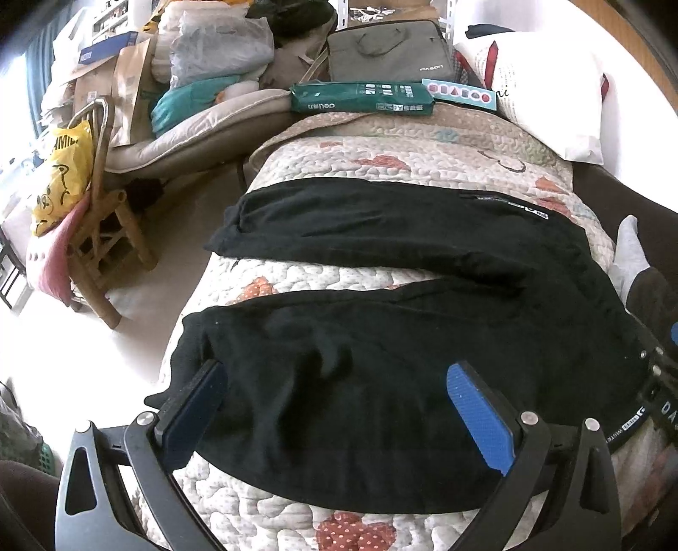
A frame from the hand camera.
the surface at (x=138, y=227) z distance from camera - 640 mm
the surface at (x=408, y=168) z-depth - 375 mm
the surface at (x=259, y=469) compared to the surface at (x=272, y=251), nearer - The surface at (x=259, y=469)
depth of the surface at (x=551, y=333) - 176 mm
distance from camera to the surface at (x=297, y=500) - 110 mm
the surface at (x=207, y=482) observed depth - 115 mm
